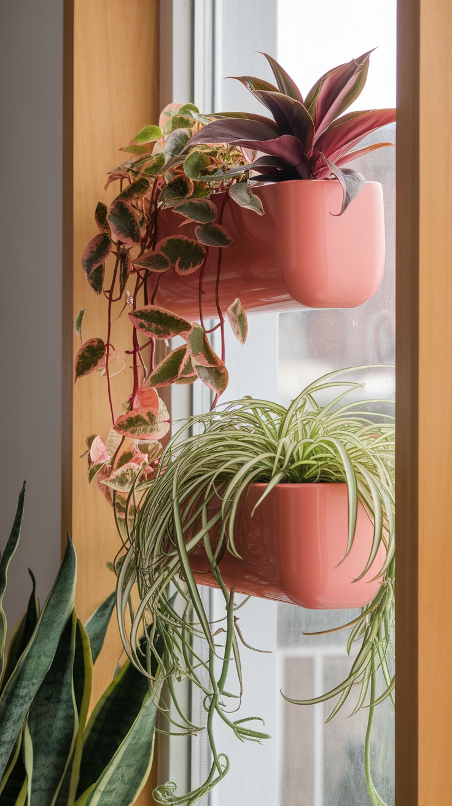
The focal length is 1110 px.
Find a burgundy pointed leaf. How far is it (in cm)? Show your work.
Location: (233, 131)
Opposite edges: (193, 134), (274, 129)
Size in pixels = √((274 − 193)² + (134 − 129)²) = 81 px
Actual size ≈ 7.9 cm
Depth = focal length × actual size / size in pixels = 1110 × 7.9 / 81 = 108.3 cm
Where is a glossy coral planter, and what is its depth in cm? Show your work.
Location: (287, 252)
Opposite edges: (150, 283), (384, 228)
Size in pixels = √((384 − 150)² + (283 − 228)²) = 240 px
Actual size ≈ 23.2 cm
Depth = focal length × actual size / size in pixels = 1110 × 23.2 / 240 = 107.3 cm
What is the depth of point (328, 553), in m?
1.007
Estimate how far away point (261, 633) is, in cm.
145.6
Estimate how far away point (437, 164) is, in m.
0.903
